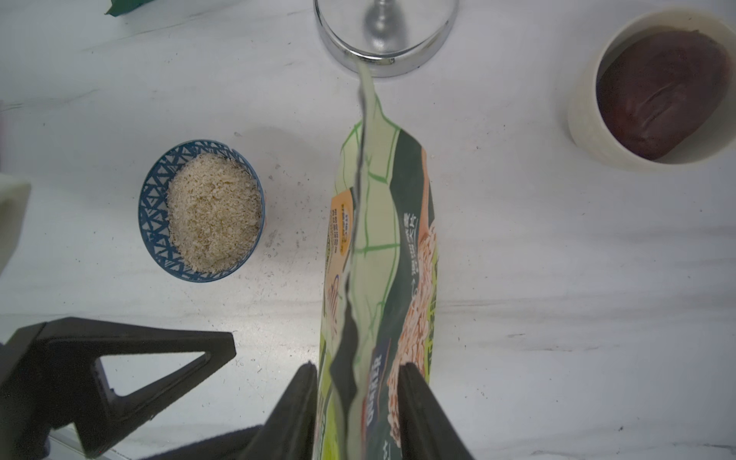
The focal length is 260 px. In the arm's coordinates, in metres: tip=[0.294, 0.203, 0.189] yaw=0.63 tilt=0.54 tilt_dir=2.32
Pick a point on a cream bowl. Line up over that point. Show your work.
Cream bowl: at (581, 119)
Where the gripper would land: (371, 295)
Error right in the picture ≈ 0.175 m
Error up in the picture ≈ 0.147 m
Picture right, in the arm's axes = (cos(yaw), sin(yaw)) = (cos(0.63), sin(0.63)) = (0.808, 0.589)
Picture up, in the arm's axes = (-sin(yaw), cos(yaw)) = (-0.589, 0.808)
Move = error right × picture right + error up × picture up = 0.175 × (0.808, 0.589) + 0.147 × (-0.589, 0.808) = (0.055, 0.222) m
Target = tip + move = (0.294, 0.203) + (0.055, 0.222) = (0.349, 0.425) m
Length of the move = √(0.055² + 0.222²) = 0.229 m
Already lined up (within 0.02 m)? 0.229 ≥ 0.02, so no
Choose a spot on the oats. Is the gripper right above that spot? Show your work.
Oats: at (213, 211)
Where the gripper would land: (371, 295)
Error right in the picture ≈ -0.138 m
Error up in the picture ≈ 0.074 m
Picture right, in the arm's axes = (cos(yaw), sin(yaw)) = (cos(0.63), sin(0.63)) = (0.808, 0.589)
Picture up, in the arm's axes = (-sin(yaw), cos(yaw)) = (-0.589, 0.808)
Move = error right × picture right + error up × picture up = -0.138 × (0.808, 0.589) + 0.074 × (-0.589, 0.808) = (-0.155, -0.021) m
Target = tip + move = (0.294, 0.203) + (-0.155, -0.021) = (0.139, 0.182) m
Length of the move = √((-0.155)² + (-0.021)²) = 0.156 m
Lined up (within 0.02 m)? 0.156 ≥ 0.02, so no
